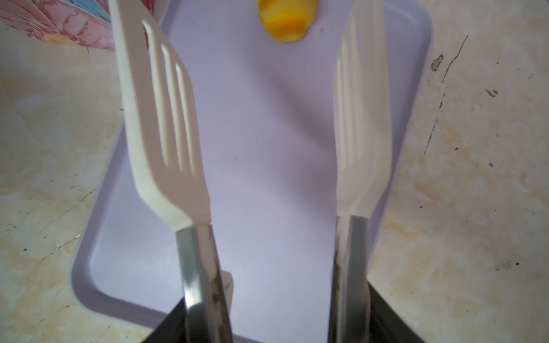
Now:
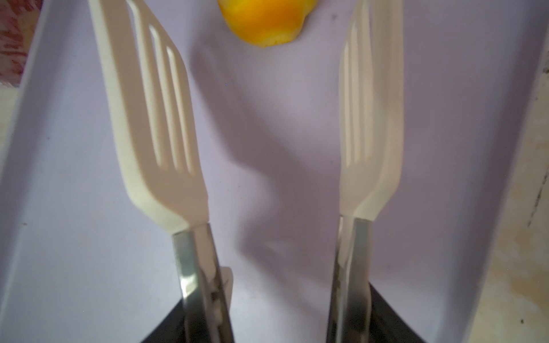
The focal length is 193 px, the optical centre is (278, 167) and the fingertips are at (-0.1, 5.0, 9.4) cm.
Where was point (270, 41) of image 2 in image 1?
[286, 39]
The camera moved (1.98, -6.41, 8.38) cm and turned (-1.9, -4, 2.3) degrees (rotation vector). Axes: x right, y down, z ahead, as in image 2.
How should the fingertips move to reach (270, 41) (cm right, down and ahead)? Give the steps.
In image 1: (286, 39)
Lens distortion: small, but non-square pixels can throw off triangulation
Estimated depth ≈ 10.2 cm
Right of the camera ≈ -0.4 cm
Down from the camera ≈ -6.3 cm
Offset = (right, down, depth) − fingertips = (-0.4, -6.3, 10.2) − (-0.1, 5.0, 9.4) = (-0.3, -11.3, 0.8) cm
Would the fingertips close on that exact spot? no
